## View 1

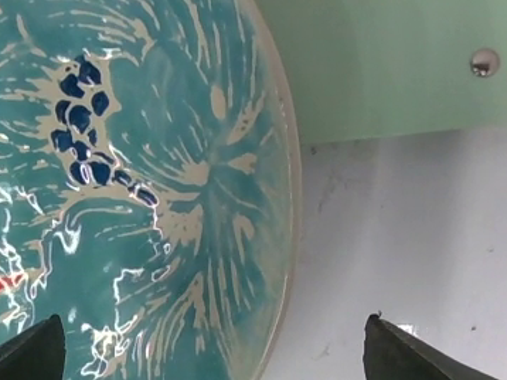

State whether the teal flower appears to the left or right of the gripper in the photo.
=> Left
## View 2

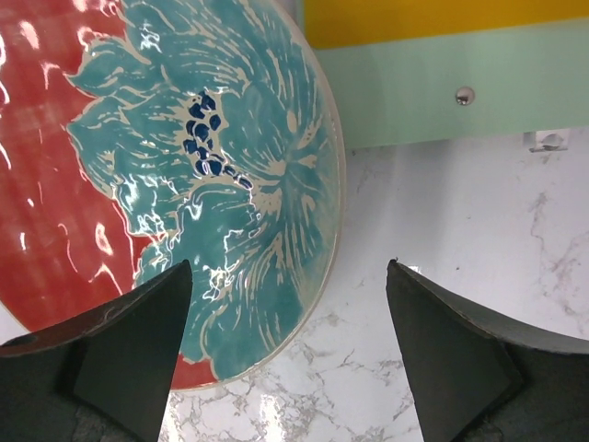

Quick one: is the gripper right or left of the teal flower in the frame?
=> Right
